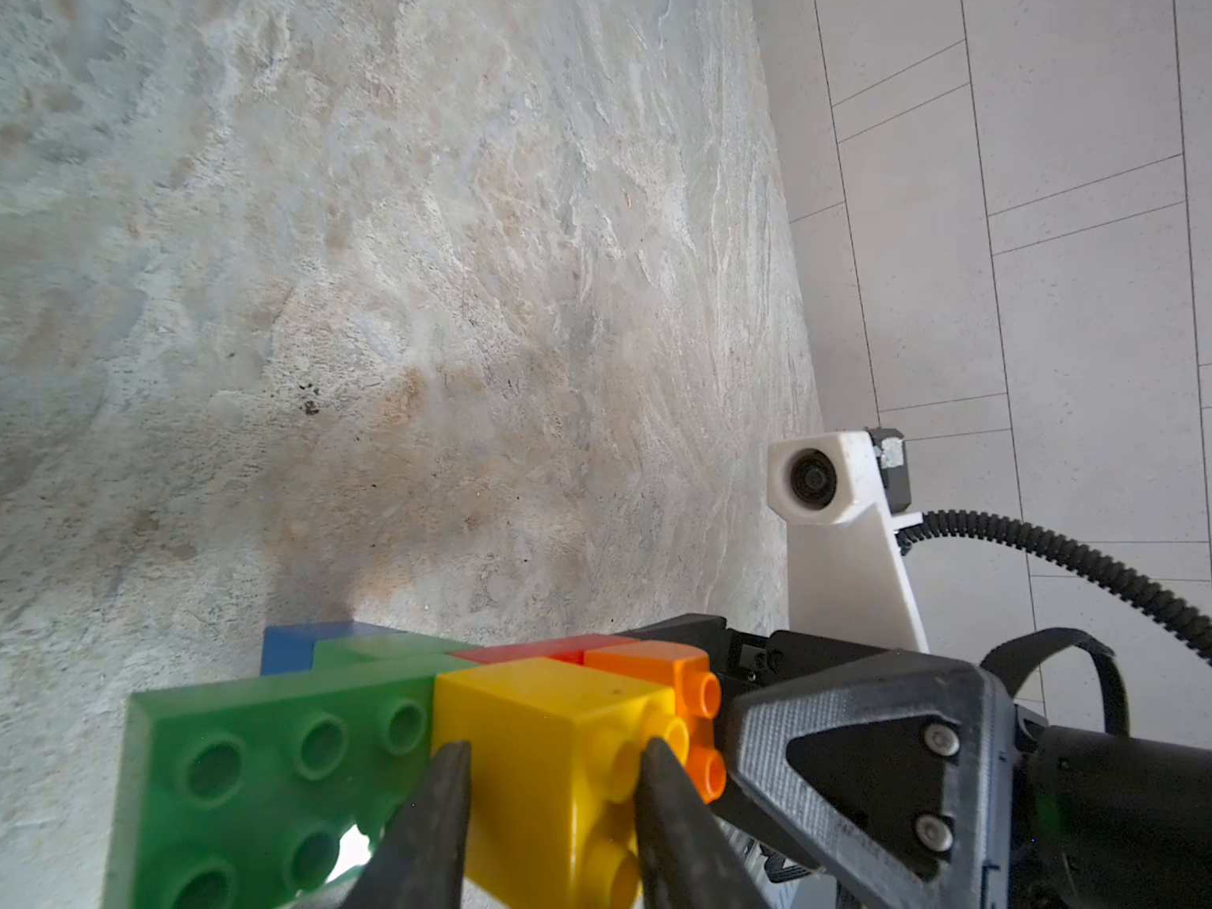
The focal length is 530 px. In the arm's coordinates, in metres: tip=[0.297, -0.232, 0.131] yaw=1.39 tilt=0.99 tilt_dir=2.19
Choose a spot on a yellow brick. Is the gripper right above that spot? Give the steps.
Yellow brick: pixel (557, 725)
Spot straight below the gripper: (291, 667)
Offset right in the image: about -0.013 m (as if seen from straight overhead; perspective puts the point's pixel right of the landing spot)
Offset up in the image: about 0.011 m (as if seen from straight overhead; perspective puts the point's pixel below the landing spot)
Image right, in the arm's axes = (cos(yaw), sin(yaw)) = (cos(1.39), sin(1.39)) = (0.180, 0.984)
Image up, in the arm's axes = (-sin(yaw), cos(yaw)) = (-0.984, 0.180)
Move = offset right * image right + offset up * image up = -0.013 * (0.180, 0.984) + 0.011 * (-0.984, 0.180) = (-0.013, -0.011) m
Goal = tip + move = (0.297, -0.232) + (-0.013, -0.011) = (0.284, -0.243) m
Length of the move = sqrt((-0.013)^2 + (-0.011)^2) = 0.017 m
Lined up (within 0.02 m)? 0.017 < 0.02, so yes
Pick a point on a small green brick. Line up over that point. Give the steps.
Small green brick: pixel (282, 758)
Spot straight below the gripper: (291, 667)
Offset right in the image: about -0.040 m
Offset up in the image: about 0.006 m (as if seen from straight overhead; perspective puts the point's pixel below the landing spot)
Image right, in the arm's axes = (cos(yaw), sin(yaw)) = (cos(1.39), sin(1.39)) = (0.180, 0.984)
Image up, in the arm's axes = (-sin(yaw), cos(yaw)) = (-0.984, 0.180)
Move = offset right * image right + offset up * image up = -0.040 * (0.180, 0.984) + 0.006 * (-0.984, 0.180) = (-0.013, -0.038) m
Goal = tip + move = (0.297, -0.232) + (-0.013, -0.038) = (0.284, -0.270) m
Length of the move = sqrt((-0.013)^2 + (-0.038)^2) = 0.040 m
Lined up to begin with (within 0.02 m)? 0.040 >= 0.02, so no
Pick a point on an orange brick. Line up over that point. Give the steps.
Orange brick: pixel (663, 662)
Spot straight below the gripper: (291, 667)
Offset right in the image: about 0.027 m
Offset up in the image: about 0.013 m
Image right, in the arm's axes = (cos(yaw), sin(yaw)) = (cos(1.39), sin(1.39)) = (0.180, 0.984)
Image up, in the arm's axes = (-sin(yaw), cos(yaw)) = (-0.984, 0.180)
Move = offset right * image right + offset up * image up = 0.027 * (0.180, 0.984) + 0.013 * (-0.984, 0.180) = (-0.008, 0.029) m
Goal = tip + move = (0.297, -0.232) + (-0.008, 0.029) = (0.289, -0.203) m
Length of the move = sqrt((-0.008)^2 + 0.029^2) = 0.030 m
Lined up to begin with (within 0.02 m)? 0.030 >= 0.02, so no
